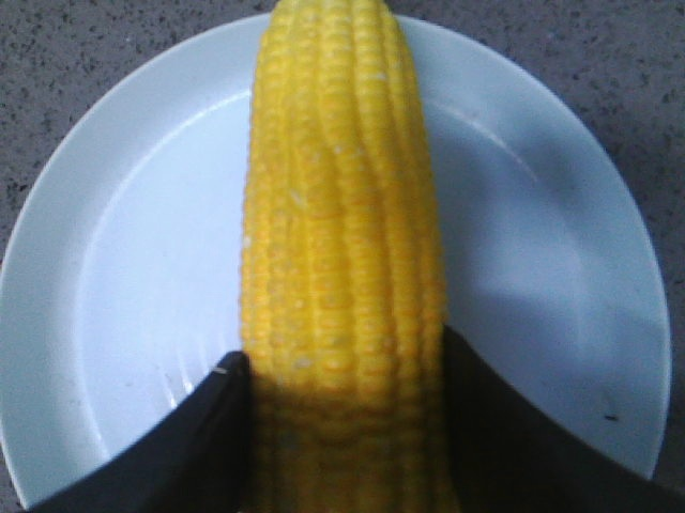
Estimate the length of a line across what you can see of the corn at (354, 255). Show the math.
Actual size: about 4.4 cm
Opposite edges: (243, 259), (440, 253)
Size in pixels = sqrt((440 - 243)^2 + (259 - 253)^2) = 197 px
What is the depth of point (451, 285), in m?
0.154
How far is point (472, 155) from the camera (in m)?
0.154
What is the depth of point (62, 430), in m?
0.162
